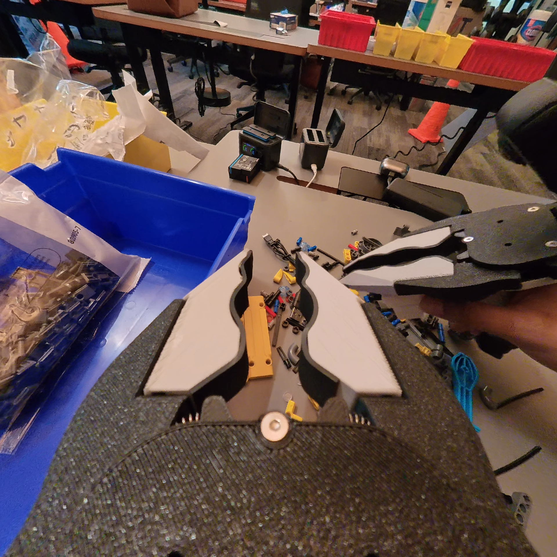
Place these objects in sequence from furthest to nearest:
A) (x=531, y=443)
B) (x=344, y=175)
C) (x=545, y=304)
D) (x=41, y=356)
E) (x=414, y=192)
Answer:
(x=344, y=175) → (x=414, y=192) → (x=531, y=443) → (x=41, y=356) → (x=545, y=304)

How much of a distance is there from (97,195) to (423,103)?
4585 mm

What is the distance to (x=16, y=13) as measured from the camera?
1.42 meters

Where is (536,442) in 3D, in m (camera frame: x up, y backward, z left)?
(-0.150, -0.213, -0.235)

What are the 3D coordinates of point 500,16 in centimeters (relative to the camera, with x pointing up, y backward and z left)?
(141.8, -126.7, -120.5)

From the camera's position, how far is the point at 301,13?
184.8 centimetres

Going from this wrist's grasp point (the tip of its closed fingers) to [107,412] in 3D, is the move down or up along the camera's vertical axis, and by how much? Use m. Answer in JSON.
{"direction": "down", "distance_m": 0.048}

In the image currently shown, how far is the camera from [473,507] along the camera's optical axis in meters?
0.04

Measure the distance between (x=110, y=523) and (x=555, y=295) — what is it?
9.55 inches

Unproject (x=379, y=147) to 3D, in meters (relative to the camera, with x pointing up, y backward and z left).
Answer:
(1.345, -2.400, -1.035)

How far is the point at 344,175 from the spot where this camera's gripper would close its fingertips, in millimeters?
403

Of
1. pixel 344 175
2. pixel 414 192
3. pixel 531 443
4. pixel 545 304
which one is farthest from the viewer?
pixel 344 175

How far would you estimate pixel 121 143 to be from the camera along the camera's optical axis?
11.59 inches

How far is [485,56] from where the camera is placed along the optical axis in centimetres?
110.4

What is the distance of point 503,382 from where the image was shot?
0.24 meters

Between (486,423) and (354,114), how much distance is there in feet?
11.80

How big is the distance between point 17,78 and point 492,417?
0.72m

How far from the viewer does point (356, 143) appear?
2401 mm

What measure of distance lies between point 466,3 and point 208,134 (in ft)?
8.07

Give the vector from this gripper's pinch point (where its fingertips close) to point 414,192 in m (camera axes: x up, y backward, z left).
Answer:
(0.142, -0.272, -0.247)

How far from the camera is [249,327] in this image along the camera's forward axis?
24.5cm

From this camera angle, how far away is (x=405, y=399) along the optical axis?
0.06 m

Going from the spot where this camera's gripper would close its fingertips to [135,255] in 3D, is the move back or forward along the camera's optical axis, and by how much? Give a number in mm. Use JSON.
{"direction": "forward", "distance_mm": 123}

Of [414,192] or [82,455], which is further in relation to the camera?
[414,192]

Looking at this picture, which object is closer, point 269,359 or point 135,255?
point 269,359

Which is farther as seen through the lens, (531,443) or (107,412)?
(531,443)
